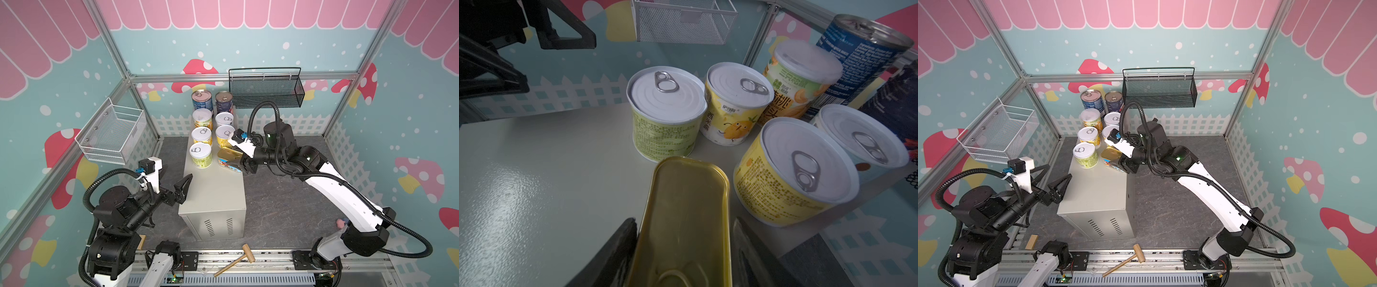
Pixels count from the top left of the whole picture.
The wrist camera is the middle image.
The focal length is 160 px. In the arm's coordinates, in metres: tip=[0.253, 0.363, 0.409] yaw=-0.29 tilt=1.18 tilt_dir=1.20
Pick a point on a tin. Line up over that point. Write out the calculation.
Tin: at (690, 199)
Spot straight below the gripper: (683, 228)
Error right in the picture ≈ 0.005 m
Error up in the picture ≈ 0.016 m
Picture right, in the arm's axes = (cos(yaw), sin(yaw)) = (cos(-0.29), sin(-0.29)) = (0.958, -0.286)
Picture up, in the arm's axes = (-sin(yaw), cos(yaw)) = (0.286, 0.958)
Move = error right × picture right + error up × picture up = 0.005 × (0.958, -0.286) + 0.016 × (0.286, 0.958) = (0.009, 0.014) m
New position = tip + move = (0.253, 0.363) + (0.009, 0.014) = (0.262, 0.377) m
Distance to move = √(0.009² + 0.014²) = 0.017 m
Lined up before moving (within 0.02 m)? 0.017 < 0.02, so yes
